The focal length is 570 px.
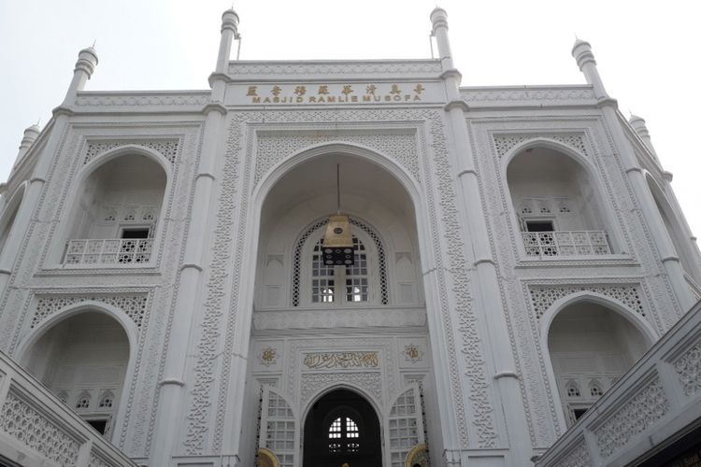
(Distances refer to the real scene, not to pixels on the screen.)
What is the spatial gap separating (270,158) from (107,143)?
296 centimetres

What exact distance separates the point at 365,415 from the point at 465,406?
241 inches

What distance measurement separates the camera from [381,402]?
912 centimetres

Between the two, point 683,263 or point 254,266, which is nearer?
point 254,266

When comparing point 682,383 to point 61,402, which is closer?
point 682,383

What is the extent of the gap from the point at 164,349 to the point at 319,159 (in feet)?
14.4

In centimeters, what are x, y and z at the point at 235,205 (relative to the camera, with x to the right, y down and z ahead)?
(-190, -47, 939)

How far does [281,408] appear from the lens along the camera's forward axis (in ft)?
29.7

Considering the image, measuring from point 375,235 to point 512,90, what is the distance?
3.84 meters

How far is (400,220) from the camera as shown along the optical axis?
1137 cm

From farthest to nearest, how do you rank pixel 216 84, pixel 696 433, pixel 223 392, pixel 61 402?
1. pixel 216 84
2. pixel 223 392
3. pixel 61 402
4. pixel 696 433

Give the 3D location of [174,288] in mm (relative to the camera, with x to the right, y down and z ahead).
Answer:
(-2632, 817, 8508)

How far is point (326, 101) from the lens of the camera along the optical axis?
1076 centimetres

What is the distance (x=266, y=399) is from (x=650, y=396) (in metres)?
6.17

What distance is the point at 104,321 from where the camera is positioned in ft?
30.5

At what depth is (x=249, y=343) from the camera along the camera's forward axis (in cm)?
901

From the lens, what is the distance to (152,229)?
1033cm

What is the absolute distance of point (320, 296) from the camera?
34.5 feet

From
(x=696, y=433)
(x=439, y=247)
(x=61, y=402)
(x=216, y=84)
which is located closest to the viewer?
(x=696, y=433)

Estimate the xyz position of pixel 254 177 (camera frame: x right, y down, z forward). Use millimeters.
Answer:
(-1652, -959, 9820)

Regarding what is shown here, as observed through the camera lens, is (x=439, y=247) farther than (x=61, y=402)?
Yes

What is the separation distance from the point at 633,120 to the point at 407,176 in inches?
312

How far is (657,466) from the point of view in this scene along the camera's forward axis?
4.05m
